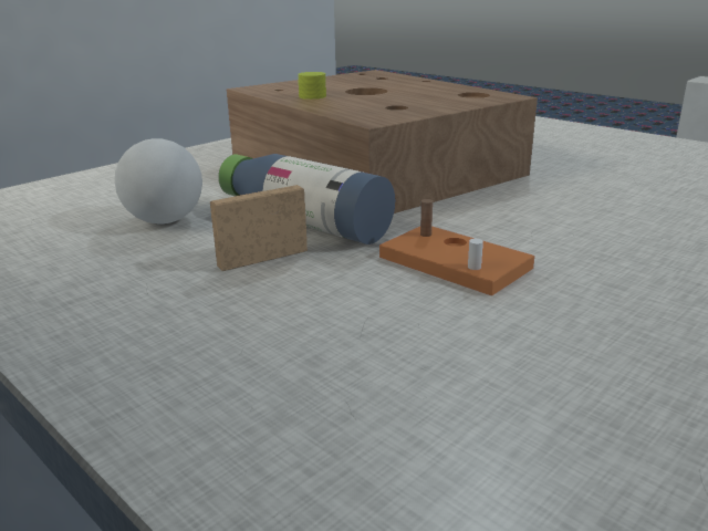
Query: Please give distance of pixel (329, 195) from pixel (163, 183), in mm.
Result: 108
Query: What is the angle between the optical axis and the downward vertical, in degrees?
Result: 65
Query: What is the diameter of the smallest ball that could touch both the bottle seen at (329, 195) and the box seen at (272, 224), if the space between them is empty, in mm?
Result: 12
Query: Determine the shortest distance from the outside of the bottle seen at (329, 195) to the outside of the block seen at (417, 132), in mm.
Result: 8
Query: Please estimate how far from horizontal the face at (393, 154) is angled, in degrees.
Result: 90
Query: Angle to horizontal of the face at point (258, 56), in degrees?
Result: 90
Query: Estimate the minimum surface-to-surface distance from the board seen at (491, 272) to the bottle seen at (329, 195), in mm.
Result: 16
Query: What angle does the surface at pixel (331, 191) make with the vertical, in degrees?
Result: 37
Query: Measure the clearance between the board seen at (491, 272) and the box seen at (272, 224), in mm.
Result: 45
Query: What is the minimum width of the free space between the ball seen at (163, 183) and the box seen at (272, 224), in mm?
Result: 64
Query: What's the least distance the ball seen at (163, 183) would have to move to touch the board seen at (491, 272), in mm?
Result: 133
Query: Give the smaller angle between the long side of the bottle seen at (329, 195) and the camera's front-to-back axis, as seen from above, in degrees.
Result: 51
